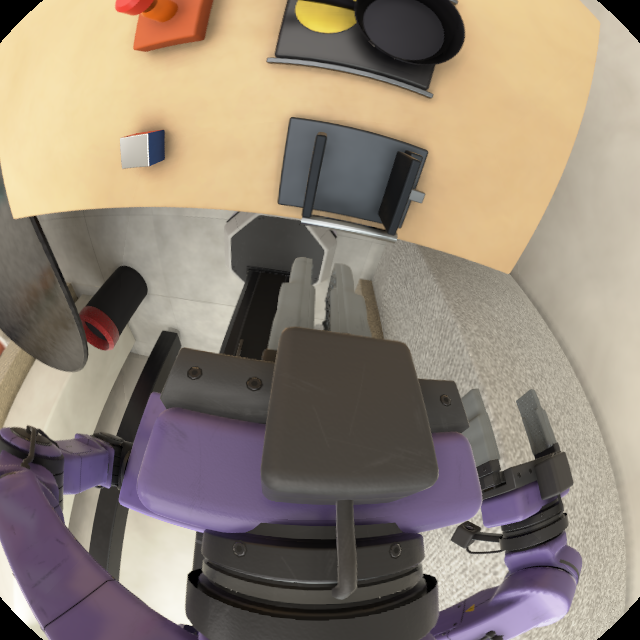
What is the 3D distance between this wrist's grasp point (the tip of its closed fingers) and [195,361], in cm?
10.2

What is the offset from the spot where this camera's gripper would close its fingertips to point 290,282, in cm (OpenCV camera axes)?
(-1.5, 0.6, -2.9)

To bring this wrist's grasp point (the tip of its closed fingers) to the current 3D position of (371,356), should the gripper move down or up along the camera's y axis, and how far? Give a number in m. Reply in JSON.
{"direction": "down", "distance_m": 0.033}

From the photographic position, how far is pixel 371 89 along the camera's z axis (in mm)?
226

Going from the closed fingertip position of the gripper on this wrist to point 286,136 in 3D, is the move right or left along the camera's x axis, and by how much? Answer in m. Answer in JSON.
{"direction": "left", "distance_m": 0.043}

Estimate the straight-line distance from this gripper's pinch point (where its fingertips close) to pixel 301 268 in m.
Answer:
0.02

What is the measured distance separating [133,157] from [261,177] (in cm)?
19.7

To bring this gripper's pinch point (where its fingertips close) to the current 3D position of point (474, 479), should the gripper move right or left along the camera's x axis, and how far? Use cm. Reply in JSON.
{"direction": "right", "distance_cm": 4.5}

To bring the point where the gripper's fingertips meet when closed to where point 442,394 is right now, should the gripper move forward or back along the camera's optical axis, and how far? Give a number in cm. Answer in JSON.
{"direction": "back", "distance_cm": 8.0}

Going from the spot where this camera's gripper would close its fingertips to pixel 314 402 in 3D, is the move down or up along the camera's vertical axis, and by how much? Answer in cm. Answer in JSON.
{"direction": "down", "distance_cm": 3.9}

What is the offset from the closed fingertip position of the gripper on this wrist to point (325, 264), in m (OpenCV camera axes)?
(0.024, -0.212, 0.917)

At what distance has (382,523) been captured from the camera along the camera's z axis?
0.04 meters

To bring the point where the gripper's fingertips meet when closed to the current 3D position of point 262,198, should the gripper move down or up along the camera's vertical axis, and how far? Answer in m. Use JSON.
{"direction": "up", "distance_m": 0.155}

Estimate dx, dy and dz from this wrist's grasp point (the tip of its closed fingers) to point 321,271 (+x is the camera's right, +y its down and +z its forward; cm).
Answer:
(0.7, -18.4, 93.1)

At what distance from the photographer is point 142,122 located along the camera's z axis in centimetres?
23.3

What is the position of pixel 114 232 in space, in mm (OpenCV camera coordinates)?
(-1265, -539, 1148)

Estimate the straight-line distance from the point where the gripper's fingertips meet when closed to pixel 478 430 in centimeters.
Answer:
18.6

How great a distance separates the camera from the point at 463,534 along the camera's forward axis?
17.4 cm

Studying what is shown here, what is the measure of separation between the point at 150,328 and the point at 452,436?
7.224 feet

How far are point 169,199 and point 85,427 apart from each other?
186.4 cm
